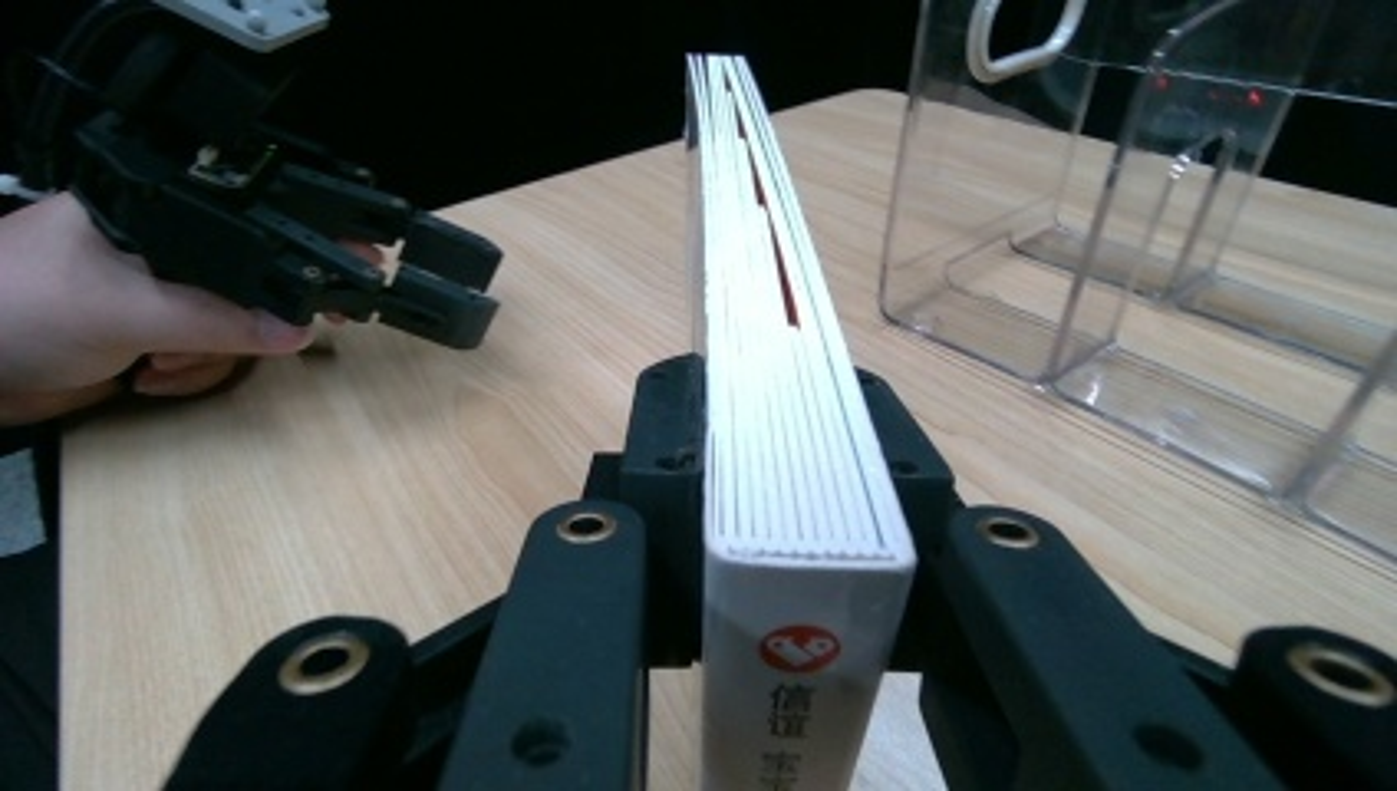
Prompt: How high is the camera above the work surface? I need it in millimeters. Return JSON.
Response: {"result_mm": 170}

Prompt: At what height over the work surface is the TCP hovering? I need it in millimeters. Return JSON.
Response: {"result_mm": 97}

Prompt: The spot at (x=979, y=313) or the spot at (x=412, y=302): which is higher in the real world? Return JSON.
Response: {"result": "spot at (x=412, y=302)"}

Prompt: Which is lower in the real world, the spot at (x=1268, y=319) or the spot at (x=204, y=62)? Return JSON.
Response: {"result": "spot at (x=1268, y=319)"}

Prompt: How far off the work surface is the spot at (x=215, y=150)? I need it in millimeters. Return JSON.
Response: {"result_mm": 101}

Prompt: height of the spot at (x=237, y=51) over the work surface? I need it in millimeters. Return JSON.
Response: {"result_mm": 130}

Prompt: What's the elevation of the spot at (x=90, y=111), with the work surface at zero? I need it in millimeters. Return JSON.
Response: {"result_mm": 117}

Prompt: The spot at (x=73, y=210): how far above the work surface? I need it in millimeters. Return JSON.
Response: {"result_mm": 89}

